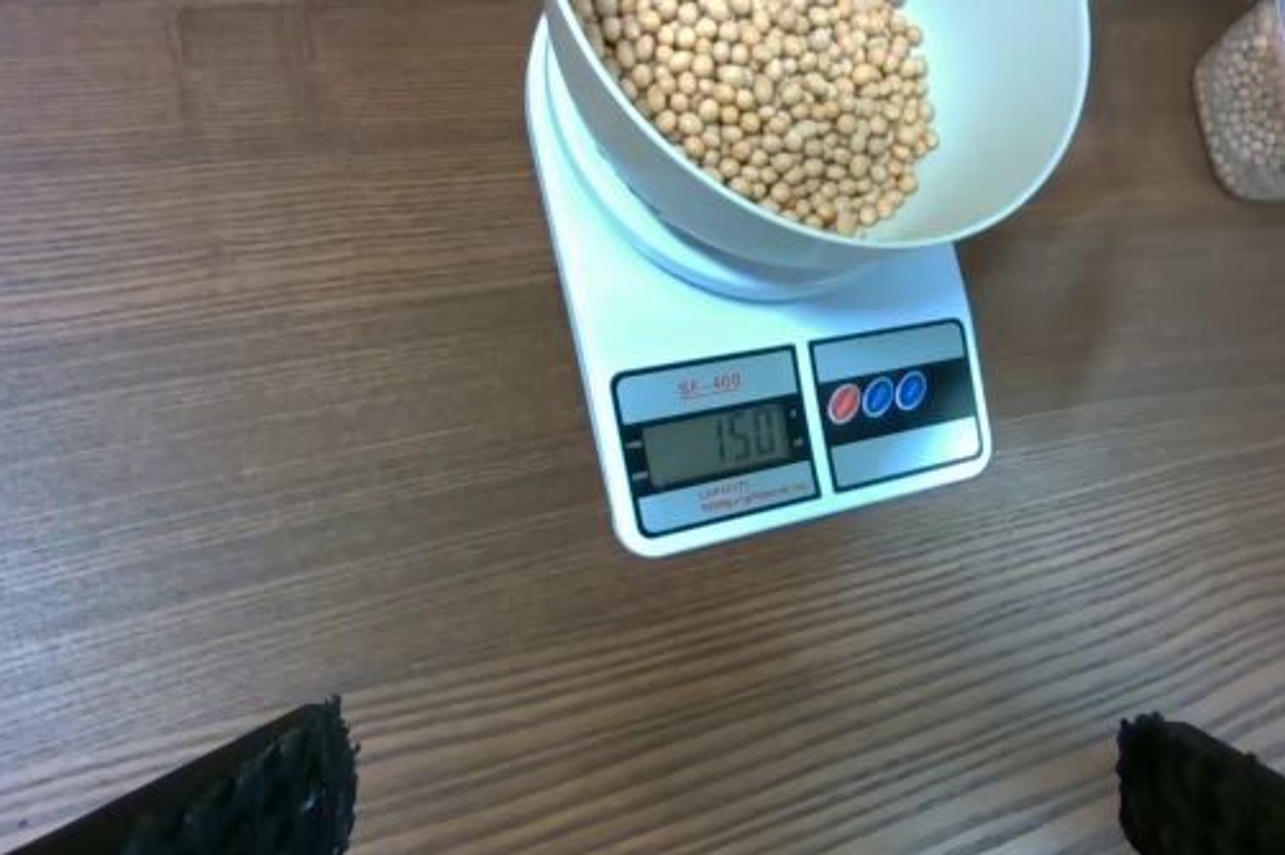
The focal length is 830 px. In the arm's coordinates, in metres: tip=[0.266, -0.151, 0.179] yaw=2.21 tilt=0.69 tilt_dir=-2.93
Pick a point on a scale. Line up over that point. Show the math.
Scale: pixel (787, 382)
Going straight down, the gripper lands at: (560, 652)
Error right in the picture ≈ 0.071 m
Error up in the picture ≈ 0.094 m
Picture right, in the arm's axes = (cos(yaw), sin(yaw)) = (cos(2.21), sin(2.21)) = (-0.597, 0.803)
Picture up, in the arm's axes = (-sin(yaw), cos(yaw)) = (-0.803, -0.597)
Move = error right × picture right + error up × picture up = 0.071 × (-0.597, 0.803) + 0.094 × (-0.803, -0.597) = (-0.118, 0.001) m
Goal = tip + move = (0.266, -0.151) + (-0.118, 0.001) = (0.148, -0.150) m
Length of the move = √((-0.118)² + 0.001²) = 0.118 m
Lined up before the move (within 0.02 m)? 0.118 ≥ 0.02, so no
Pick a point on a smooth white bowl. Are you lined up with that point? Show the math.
Smooth white bowl: pixel (1007, 47)
Going straight down, the gripper lands at: (560, 652)
Error right in the picture ≈ 0.127 m
Error up in the picture ≈ 0.201 m
Picture right, in the arm's axes = (cos(yaw), sin(yaw)) = (cos(2.21), sin(2.21)) = (-0.597, 0.803)
Picture up, in the arm's axes = (-sin(yaw), cos(yaw)) = (-0.803, -0.597)
Move = error right × picture right + error up × picture up = 0.127 × (-0.597, 0.803) + 0.201 × (-0.803, -0.597) = (-0.237, -0.018) m
Goal = tip + move = (0.266, -0.151) + (-0.237, -0.018) = (0.029, -0.169) m
Length of the move = √((-0.237)² + (-0.018)²) = 0.238 m
Lined up (within 0.02 m)? 0.238 ≥ 0.02, so no
